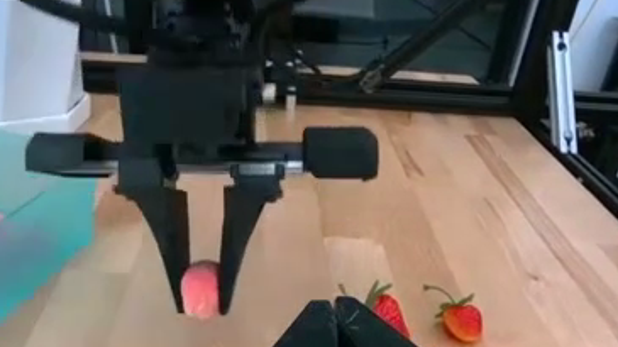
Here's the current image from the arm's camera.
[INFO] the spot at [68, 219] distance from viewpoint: 15 inches.
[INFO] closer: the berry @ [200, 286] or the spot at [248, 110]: The spot at [248, 110].
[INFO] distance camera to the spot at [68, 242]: 15 inches.
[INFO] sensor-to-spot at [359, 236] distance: 18 inches.
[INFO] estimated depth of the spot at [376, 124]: 27 inches.
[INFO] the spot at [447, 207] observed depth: 20 inches.
